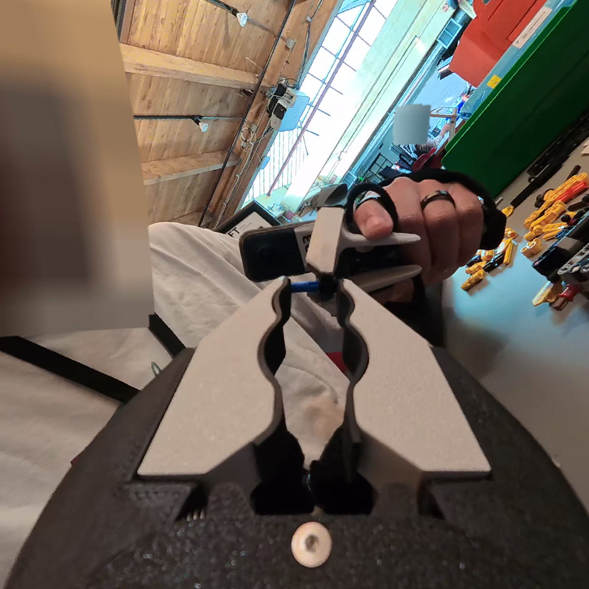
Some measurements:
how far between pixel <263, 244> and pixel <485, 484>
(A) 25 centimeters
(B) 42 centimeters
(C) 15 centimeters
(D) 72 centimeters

A

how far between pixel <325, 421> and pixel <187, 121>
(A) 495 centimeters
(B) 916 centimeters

A

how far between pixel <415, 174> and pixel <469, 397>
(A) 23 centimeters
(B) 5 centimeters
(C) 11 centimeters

A

